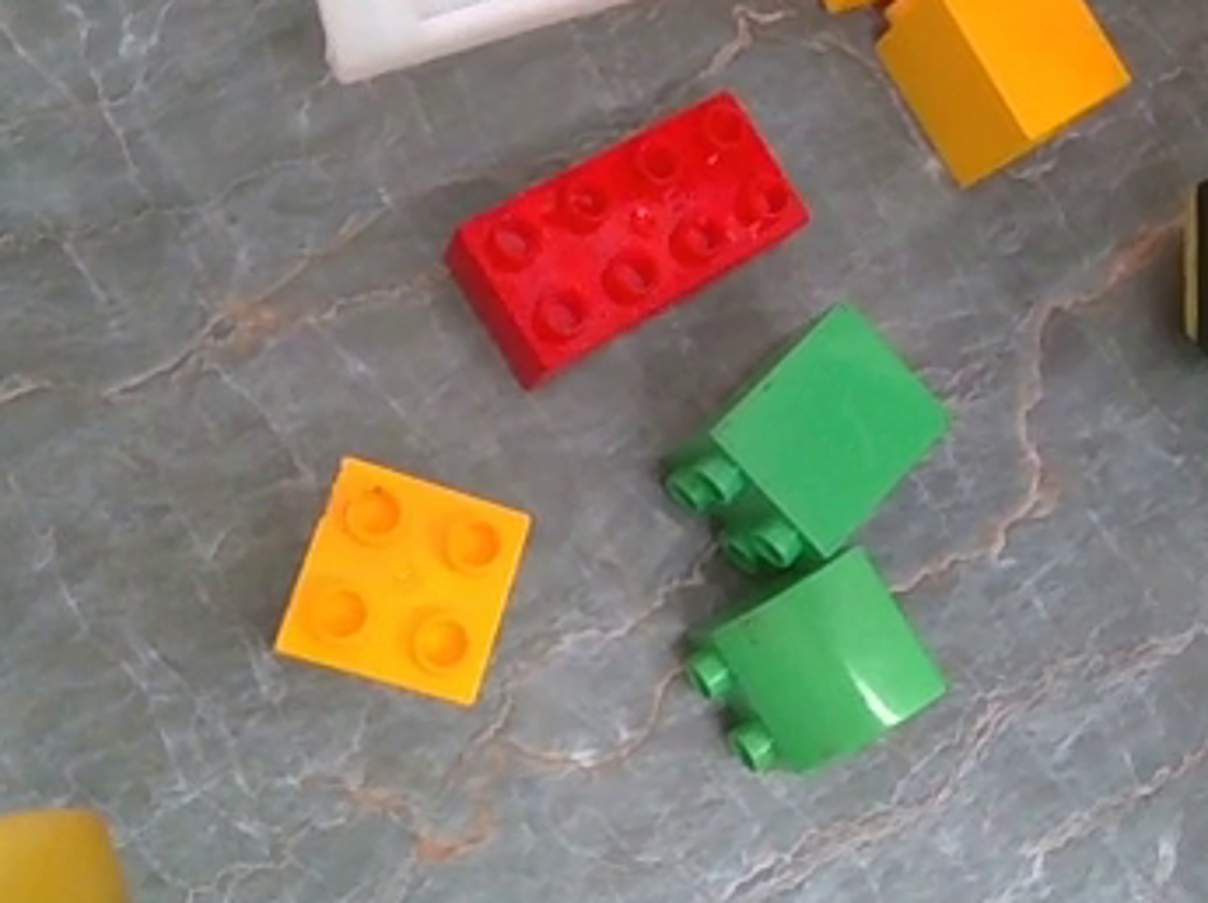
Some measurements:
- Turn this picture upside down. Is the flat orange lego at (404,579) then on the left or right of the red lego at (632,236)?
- right
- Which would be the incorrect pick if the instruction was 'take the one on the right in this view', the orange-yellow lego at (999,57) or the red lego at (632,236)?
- the red lego
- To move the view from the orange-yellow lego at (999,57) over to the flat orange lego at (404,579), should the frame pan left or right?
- left
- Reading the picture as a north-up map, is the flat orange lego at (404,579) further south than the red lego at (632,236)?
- yes
